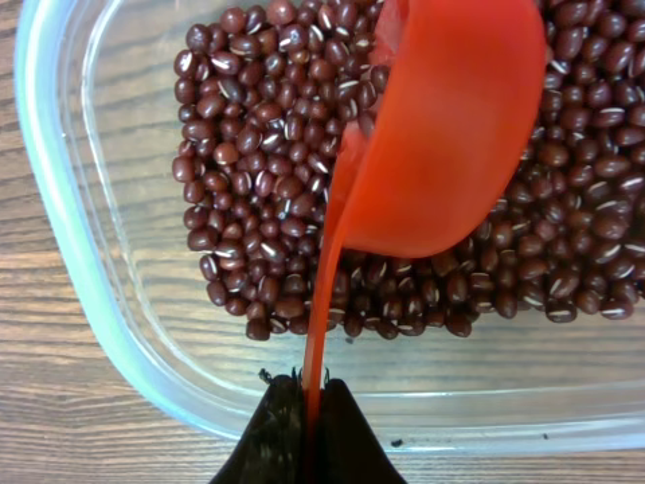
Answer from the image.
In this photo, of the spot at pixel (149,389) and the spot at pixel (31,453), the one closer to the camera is the spot at pixel (149,389).
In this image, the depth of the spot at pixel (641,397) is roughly 7 inches.
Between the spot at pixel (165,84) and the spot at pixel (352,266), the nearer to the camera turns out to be the spot at pixel (352,266).
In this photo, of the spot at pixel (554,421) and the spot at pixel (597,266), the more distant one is the spot at pixel (554,421).
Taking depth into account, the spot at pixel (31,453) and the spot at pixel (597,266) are 11 inches apart.
